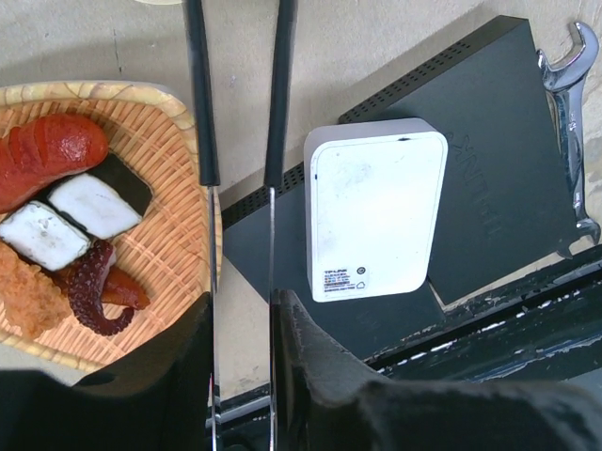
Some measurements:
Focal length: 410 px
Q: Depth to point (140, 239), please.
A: about 248 mm
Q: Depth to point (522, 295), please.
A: about 351 mm
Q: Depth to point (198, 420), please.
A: about 92 mm
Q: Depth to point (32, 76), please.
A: about 200 mm
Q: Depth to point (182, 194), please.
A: about 216 mm
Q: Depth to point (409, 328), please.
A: about 307 mm
